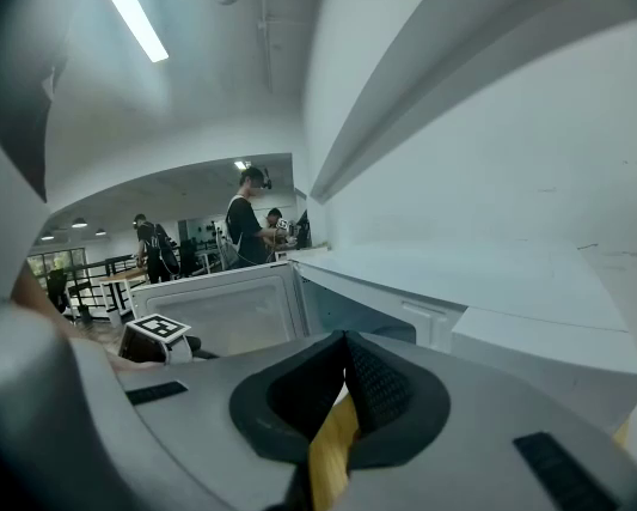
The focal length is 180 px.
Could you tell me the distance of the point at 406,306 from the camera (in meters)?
0.137

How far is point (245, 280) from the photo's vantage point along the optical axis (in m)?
0.356

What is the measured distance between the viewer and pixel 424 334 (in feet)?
0.407

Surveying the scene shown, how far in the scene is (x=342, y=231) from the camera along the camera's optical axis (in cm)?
161.7

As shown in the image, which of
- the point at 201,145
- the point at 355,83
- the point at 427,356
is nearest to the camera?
the point at 427,356

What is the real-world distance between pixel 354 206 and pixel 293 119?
2.148 m

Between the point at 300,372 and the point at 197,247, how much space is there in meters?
5.255

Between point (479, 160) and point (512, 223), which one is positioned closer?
point (512, 223)

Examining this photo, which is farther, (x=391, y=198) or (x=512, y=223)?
(x=391, y=198)

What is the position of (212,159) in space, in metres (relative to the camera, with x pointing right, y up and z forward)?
(-1.586, 1.347, 2.285)

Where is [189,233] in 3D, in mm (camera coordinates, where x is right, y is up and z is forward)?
(-3320, 501, 4211)

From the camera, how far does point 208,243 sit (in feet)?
14.242

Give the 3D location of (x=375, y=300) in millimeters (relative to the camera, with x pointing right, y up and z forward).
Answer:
(57, -47, 173)

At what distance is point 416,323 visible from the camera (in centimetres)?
13.1

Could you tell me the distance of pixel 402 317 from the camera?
14.4 centimetres

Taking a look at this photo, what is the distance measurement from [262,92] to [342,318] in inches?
131.63

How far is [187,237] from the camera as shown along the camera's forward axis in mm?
4217

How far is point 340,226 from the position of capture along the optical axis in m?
1.676

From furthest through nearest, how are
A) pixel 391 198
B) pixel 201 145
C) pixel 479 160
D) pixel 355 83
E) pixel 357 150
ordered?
1. pixel 201 145
2. pixel 357 150
3. pixel 391 198
4. pixel 355 83
5. pixel 479 160

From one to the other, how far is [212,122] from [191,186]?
2.201 m

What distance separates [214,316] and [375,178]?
2.842 ft

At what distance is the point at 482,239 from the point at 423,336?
0.384 meters

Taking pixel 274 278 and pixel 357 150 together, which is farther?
pixel 357 150
